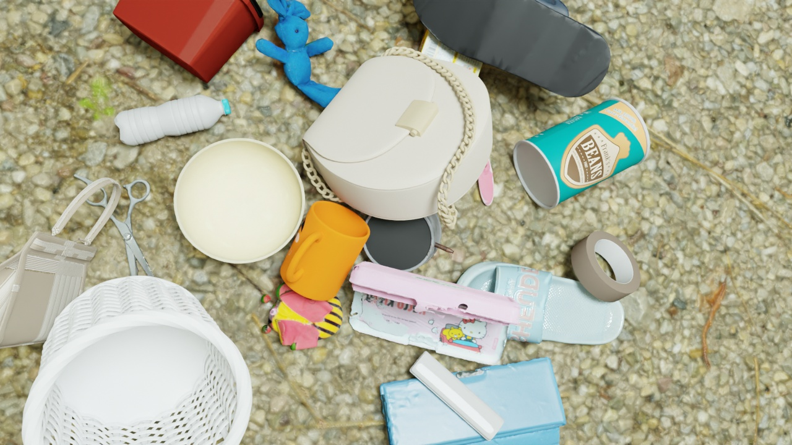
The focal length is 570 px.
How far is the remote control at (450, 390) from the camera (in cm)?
70.8
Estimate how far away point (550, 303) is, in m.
0.710
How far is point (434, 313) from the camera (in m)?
0.637
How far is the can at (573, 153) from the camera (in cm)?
76.3
